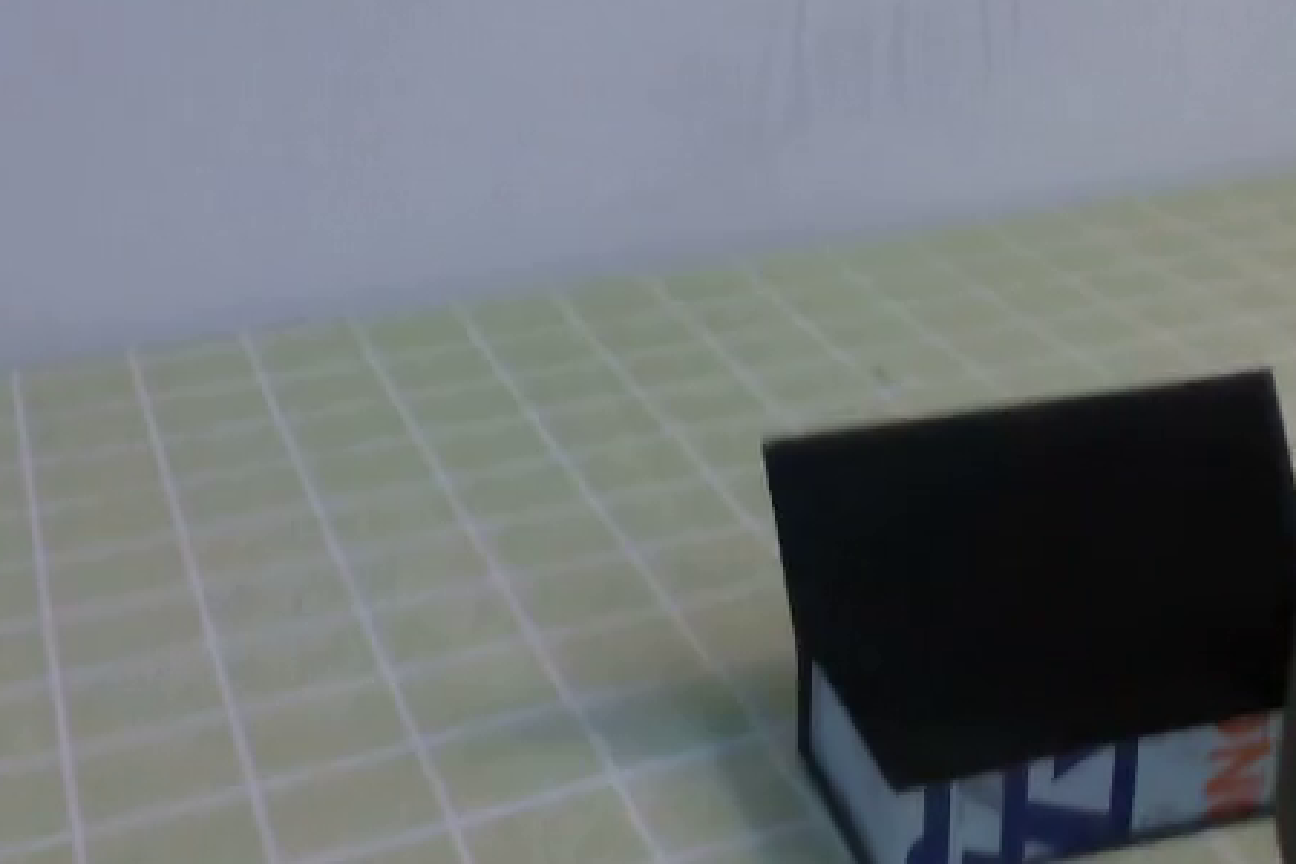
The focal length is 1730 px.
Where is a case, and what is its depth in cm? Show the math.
Location: (1046, 565)
Opposite edges: (1018, 403), (1083, 854)
Span in the image = √((1083 - 1018)² + (854 - 403)²) = 456 px
Physical span ≈ 13.0 cm
Depth = focal length × physical span / span in the image = 1730 × 13.0 / 456 = 49.3 cm
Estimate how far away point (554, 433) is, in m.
0.720
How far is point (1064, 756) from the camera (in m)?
0.467
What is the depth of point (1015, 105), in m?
0.932
